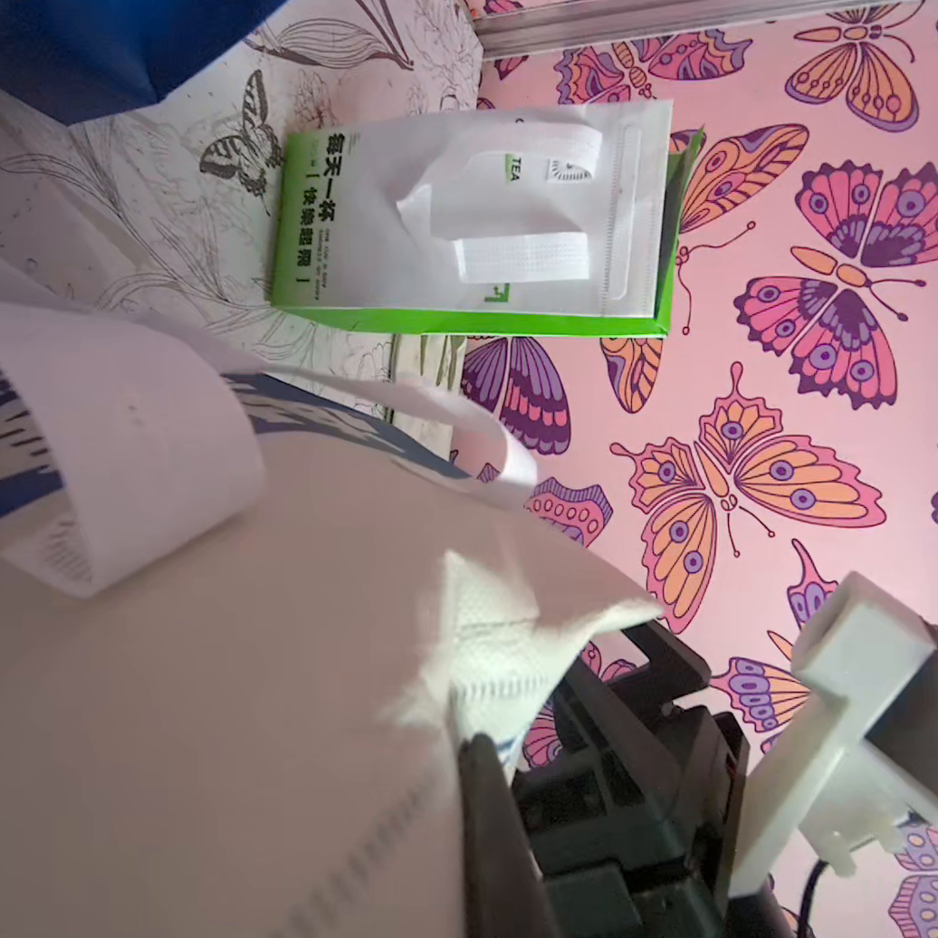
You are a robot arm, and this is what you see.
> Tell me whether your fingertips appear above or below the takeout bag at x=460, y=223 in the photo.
below
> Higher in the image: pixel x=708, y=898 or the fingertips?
the fingertips
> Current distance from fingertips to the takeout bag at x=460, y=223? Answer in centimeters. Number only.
32.4
